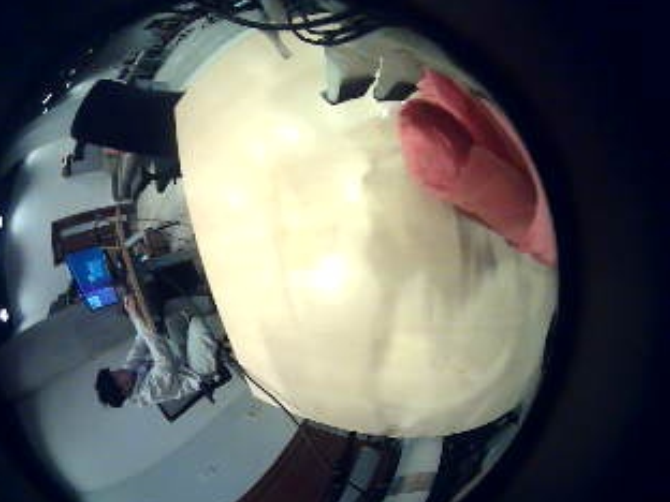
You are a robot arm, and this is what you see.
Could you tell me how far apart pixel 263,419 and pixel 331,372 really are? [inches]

Best guess: 67.4 inches.

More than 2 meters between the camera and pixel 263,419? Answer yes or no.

No

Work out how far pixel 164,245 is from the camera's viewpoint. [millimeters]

Looks like 1350 millimeters.

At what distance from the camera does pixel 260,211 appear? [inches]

Maybe 7.0 inches.

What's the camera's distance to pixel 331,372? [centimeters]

Estimated at 19.1 centimeters.

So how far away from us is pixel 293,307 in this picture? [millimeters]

Looks like 190 millimeters.

